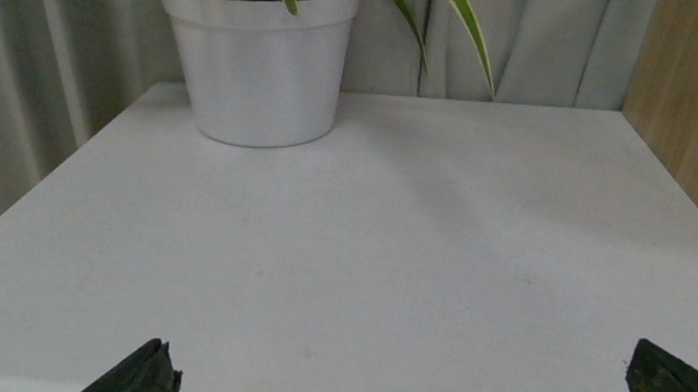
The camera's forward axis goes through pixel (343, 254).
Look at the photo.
Q1. What is the position of the potted plant expressed in the camera frame? Axes: x right, y down, z forward. Answer in centimetres.
A1. (-6.6, -19.5, 43.0)

